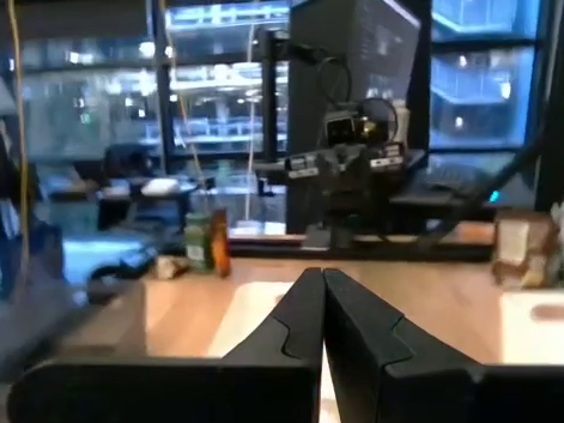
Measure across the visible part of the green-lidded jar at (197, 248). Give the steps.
True size ≈ 10.3 cm
Edge pixels: (196, 213), (199, 269)
Apparent size = √((199 − 196)² + (269 − 213)²) = 56 px
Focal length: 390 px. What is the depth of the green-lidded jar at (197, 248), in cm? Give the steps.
Distance from the camera = focal length × true size ÷ apparent size = 390 × 10.3 ÷ 56 = 71.7 cm
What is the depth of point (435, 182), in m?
1.09
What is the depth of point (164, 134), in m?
3.38
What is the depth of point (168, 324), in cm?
52.6
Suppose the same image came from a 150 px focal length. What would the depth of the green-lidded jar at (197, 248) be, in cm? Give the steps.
Distance from the camera = focal length × true size ÷ apparent size = 150 × 10.3 ÷ 56 = 27.6 cm
